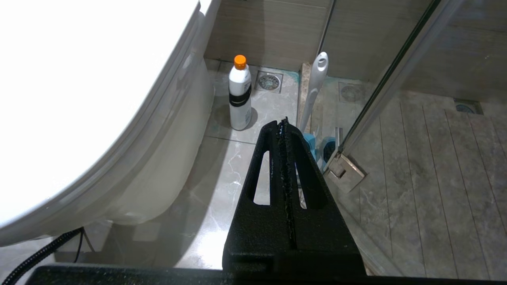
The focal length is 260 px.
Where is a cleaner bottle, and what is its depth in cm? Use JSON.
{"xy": [239, 93], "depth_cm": 68.0}
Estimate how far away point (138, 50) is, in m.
0.40
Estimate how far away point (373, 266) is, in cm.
58.4
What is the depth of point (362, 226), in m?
0.63
